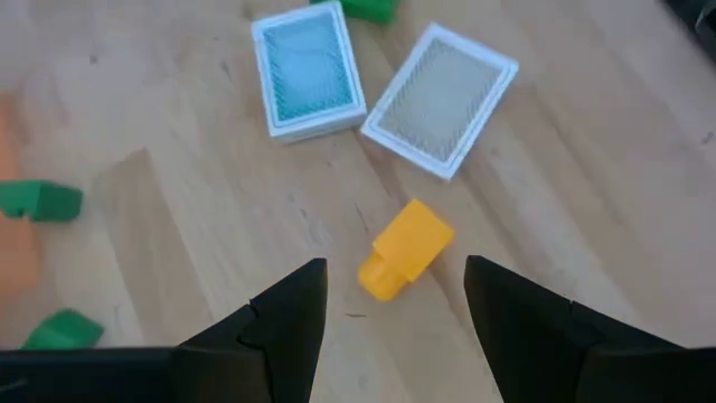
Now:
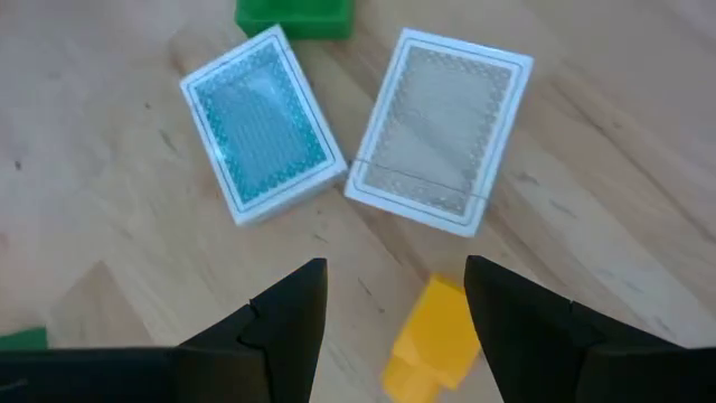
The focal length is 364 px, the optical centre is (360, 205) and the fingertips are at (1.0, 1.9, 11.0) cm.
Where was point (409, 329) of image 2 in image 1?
[387, 234]
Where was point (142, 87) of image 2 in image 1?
[215, 24]
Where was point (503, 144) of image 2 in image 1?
[486, 119]
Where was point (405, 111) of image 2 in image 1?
[419, 81]
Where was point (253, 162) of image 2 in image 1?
[295, 92]
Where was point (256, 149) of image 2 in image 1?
[300, 83]
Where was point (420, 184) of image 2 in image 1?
[419, 134]
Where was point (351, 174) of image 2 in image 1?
[369, 117]
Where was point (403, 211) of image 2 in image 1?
[401, 150]
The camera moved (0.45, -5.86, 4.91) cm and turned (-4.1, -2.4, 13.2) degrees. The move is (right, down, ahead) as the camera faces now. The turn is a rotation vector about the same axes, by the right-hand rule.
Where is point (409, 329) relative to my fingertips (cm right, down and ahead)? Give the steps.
Match in image 1: (387, 234)
Lens distortion: small
Corrected for the turn = (387, 234) rotated by (4.1, 2.4, -13.2) degrees = (405, 199)
Shift in y = 199 - 329 = -130 px
Pixels from centre = 199 - 205 = -6 px
Depth = (focal length × move down - pixels from centre × move ahead) / shift = (364 × (-5.86) - (-6) × 4.91) / (-130) = (-2133.04 - (-29.46)) / (-130) = -2103.58 / (-130) = 16.2 cm
Right of the camera = (x - centre x) × depth / focal length = (409 - 360) × 16.2 / 364 = 2.2 cm
Down from the camera = (y - centre y) × depth / focal length = (329 - 205) × 16.2 / 364 = 5.5 cm
Offset = (right, down, depth) - fingertips = (2.2, 5.5, 16.2) - (1.0, 1.9, 11.0) = (1.2, 3.6, 5.2) cm
Between the fingers? no
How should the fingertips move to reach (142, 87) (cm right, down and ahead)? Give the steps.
Match in image 1: (215, 24)
Lens distortion: small
Corrected for the turn = (215, 24) rotated by (4.1, 2.4, -13.2) degrees = (187, 32)
Shift in y = 32 - 87 = -55 px
Pixels from centre = 32 - 205 = -173 px
Depth = (focal length × move down - pixels from centre × move ahead) / shift = (364 × (-5.86) - (-173) × 4.91) / (-55) = (-2133.04 - (-849.43)) / (-55) = -1283.61 / (-55) = 23.3 cm
Right of the camera ≈ -14.2 cm
Down from the camera ≈ -7.6 cm
Offset = (right, down, depth) - fingertips = (-14.2, -7.6, 23.3) - (1.0, 1.9, 11.0) = (-15.2, -9.5, 12.3) cm
Between the fingers? no
